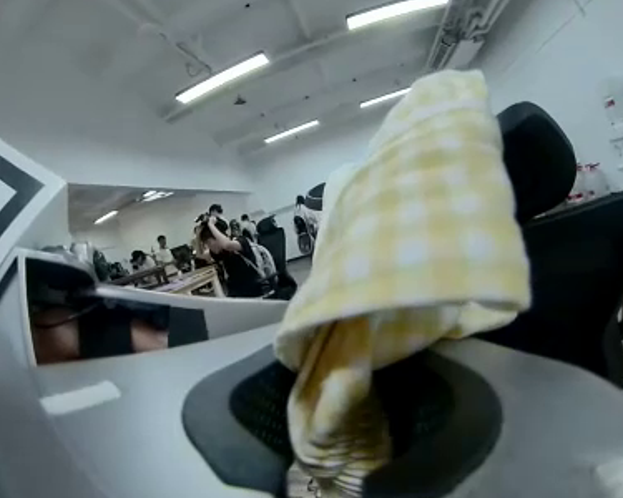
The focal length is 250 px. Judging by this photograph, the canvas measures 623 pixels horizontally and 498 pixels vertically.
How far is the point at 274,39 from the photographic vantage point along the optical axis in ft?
8.89

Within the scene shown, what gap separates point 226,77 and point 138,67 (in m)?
1.39

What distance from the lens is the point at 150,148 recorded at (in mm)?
3377

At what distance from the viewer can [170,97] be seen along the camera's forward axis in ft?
10.57

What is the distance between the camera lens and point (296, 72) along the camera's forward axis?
3.46m

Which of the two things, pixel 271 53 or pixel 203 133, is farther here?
pixel 203 133

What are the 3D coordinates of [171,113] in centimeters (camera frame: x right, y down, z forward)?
(-239.4, -210.5, 354.9)

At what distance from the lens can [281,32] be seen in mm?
2610

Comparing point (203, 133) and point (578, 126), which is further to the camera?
point (203, 133)

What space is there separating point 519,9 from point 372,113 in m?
3.61

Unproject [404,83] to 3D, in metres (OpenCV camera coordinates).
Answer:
(1.989, -3.576, 4.421)

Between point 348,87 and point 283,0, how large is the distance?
2486mm

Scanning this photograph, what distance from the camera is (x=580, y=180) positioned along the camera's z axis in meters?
1.78

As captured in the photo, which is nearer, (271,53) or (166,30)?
(166,30)

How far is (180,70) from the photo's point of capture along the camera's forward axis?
107.67 inches

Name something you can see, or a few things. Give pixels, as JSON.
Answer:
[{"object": "yellow checked garment", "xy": [414, 219]}]

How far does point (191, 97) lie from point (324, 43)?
204.6 cm

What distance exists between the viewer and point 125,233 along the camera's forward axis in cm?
601.6
